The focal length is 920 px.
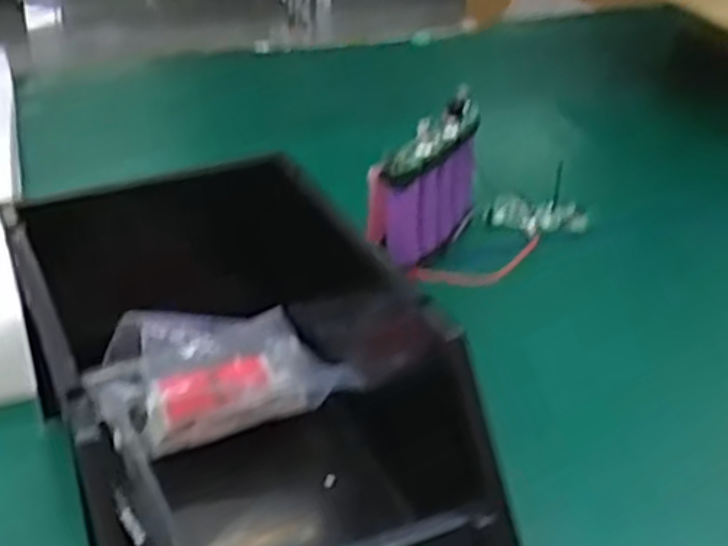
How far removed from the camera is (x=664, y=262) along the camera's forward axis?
104.3 centimetres

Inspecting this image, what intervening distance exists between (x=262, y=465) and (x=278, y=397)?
53 millimetres

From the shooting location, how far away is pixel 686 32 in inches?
38.15

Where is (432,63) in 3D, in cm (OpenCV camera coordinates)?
(7.3, -22.4, 98.4)

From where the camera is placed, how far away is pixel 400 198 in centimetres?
58.6

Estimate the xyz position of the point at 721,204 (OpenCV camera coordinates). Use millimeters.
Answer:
(364, -70, 942)

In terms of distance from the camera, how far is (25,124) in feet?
2.610

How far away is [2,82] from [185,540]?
1.509 feet

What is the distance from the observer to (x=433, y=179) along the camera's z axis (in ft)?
1.974

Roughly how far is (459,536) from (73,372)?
16.0cm

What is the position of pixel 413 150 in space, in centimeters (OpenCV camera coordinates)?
(3.1, -7.8, 58.3)

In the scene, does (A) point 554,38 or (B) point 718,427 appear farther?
(A) point 554,38

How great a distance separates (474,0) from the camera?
201.5 centimetres

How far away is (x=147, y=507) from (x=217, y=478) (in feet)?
0.285

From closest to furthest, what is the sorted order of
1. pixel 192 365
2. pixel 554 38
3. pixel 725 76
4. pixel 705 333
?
pixel 192 365 < pixel 725 76 < pixel 705 333 < pixel 554 38

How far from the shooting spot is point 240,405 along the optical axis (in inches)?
17.48

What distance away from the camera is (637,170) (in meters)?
1.054

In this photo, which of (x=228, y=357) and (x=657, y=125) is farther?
(x=657, y=125)

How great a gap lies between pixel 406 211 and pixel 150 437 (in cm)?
22.8

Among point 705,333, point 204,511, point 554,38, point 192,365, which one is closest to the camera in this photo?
point 192,365

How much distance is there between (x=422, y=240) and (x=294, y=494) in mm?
210

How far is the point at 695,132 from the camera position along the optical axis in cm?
96.7

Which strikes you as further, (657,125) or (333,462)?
(657,125)
